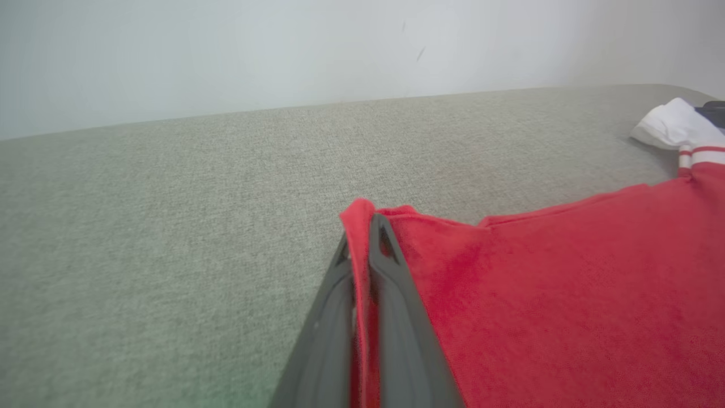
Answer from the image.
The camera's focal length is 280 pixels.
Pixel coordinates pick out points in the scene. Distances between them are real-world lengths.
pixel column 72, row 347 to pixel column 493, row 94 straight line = 0.37 metres.
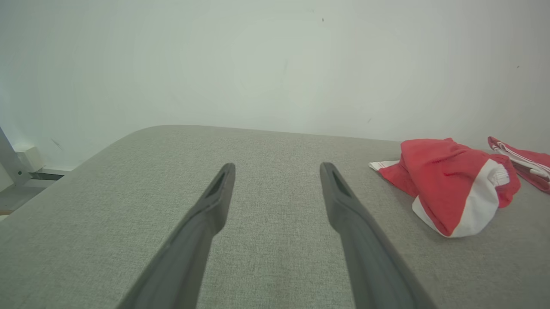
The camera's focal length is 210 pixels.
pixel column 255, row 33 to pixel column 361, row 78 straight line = 0.30 metres.
